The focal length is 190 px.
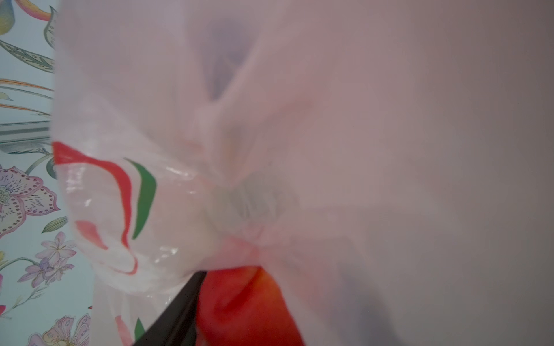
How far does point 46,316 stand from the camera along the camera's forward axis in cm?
40.8

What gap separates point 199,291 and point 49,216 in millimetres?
601

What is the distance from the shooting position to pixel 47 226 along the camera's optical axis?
0.43m

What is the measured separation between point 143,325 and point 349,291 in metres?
0.17

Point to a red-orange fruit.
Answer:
(245,306)

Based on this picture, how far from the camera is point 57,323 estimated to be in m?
0.41

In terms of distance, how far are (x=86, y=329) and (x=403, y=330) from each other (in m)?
0.64

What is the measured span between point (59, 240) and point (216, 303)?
607mm

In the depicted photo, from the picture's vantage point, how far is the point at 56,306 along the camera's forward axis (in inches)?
16.52

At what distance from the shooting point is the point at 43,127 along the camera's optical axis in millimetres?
443

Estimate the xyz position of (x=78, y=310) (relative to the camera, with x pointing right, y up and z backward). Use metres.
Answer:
(-0.432, -0.311, -0.437)

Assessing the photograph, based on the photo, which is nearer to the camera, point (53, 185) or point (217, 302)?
point (217, 302)

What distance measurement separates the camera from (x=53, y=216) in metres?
0.44

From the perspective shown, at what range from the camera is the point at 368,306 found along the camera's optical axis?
6.5cm

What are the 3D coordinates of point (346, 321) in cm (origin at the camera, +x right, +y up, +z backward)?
(3.1, -6.1, -7.9)

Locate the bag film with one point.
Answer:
(329, 120)

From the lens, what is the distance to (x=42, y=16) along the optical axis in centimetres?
25.6

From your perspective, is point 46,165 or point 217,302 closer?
point 217,302
